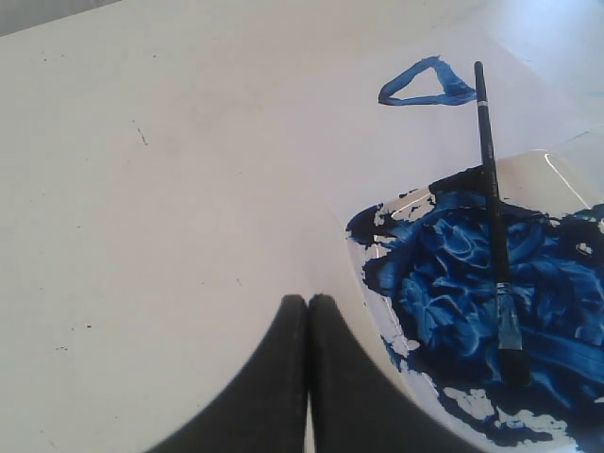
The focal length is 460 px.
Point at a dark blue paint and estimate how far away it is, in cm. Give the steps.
Pixel: (435, 276)
Edge pixels: (475, 169), (475, 429)
Span in the image = 429 − 169 = 260 px
Real span ≈ 22.0 cm
Distance from the camera = focal length × real span / span in the image = 460 × 22.0 / 260 = 38.9 cm
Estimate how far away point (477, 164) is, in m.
0.459
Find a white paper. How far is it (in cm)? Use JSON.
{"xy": [365, 151], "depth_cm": 47.4}
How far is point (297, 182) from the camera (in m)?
0.451
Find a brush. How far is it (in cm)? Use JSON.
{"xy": [514, 367], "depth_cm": 34.0}
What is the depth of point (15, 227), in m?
0.424
